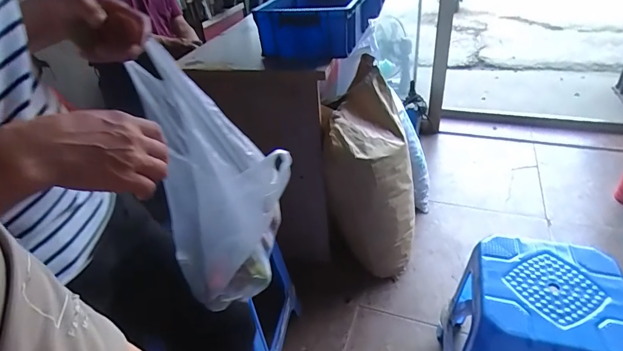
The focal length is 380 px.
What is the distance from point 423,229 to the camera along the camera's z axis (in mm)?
1510

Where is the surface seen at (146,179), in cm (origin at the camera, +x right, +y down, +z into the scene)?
(-14.9, 0.4, 34.3)

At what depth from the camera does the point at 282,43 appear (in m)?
1.02

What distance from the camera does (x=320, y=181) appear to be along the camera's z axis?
1206 mm

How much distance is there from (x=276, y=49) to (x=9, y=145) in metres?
0.88

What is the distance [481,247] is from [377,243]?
462 mm

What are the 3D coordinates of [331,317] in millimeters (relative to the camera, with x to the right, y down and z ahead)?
(64, 455, 1216)

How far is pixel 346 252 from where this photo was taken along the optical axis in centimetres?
132.5

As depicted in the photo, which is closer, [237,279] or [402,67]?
[237,279]

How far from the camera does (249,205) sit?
1.769 feet

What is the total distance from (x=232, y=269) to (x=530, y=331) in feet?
1.78

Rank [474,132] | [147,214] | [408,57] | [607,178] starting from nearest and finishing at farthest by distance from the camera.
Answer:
[147,214] → [607,178] → [474,132] → [408,57]

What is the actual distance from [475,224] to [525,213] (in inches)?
8.85

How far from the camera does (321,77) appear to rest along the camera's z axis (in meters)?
0.95

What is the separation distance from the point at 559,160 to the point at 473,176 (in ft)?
1.29

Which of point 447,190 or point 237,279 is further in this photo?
point 447,190

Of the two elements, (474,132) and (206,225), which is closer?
(206,225)

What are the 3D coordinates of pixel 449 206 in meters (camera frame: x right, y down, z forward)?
(0.589, 0.134, 1.623)

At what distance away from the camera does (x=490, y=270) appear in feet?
2.61

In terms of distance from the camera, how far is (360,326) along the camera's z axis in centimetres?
123.2

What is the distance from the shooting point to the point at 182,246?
56.0 centimetres

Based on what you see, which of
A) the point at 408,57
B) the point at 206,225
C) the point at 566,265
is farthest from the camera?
the point at 408,57

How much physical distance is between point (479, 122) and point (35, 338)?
2.23m
